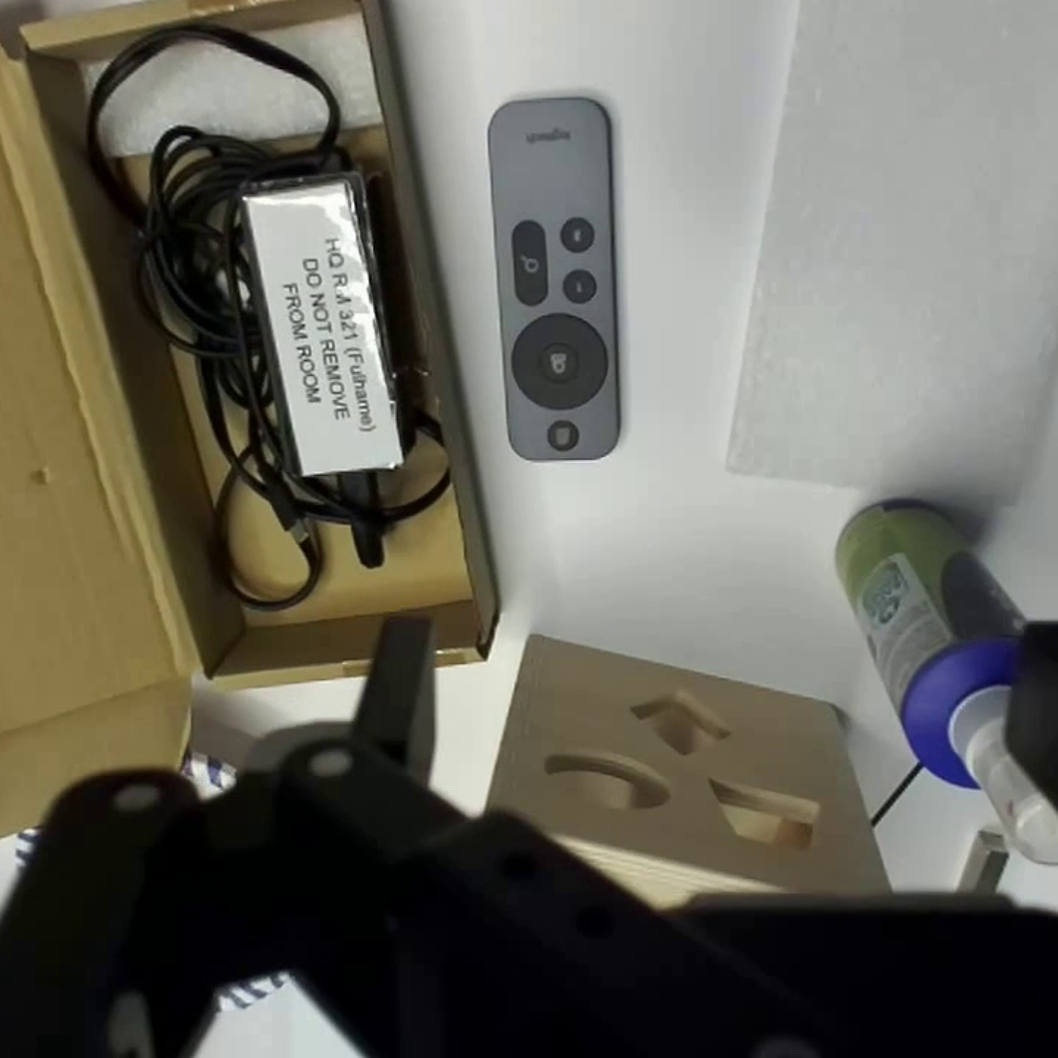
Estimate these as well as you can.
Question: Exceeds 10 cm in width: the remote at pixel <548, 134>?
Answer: No.

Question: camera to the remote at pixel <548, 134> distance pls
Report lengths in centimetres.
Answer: About 40.4 cm.

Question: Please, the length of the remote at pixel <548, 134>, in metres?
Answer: About 0.138 m.

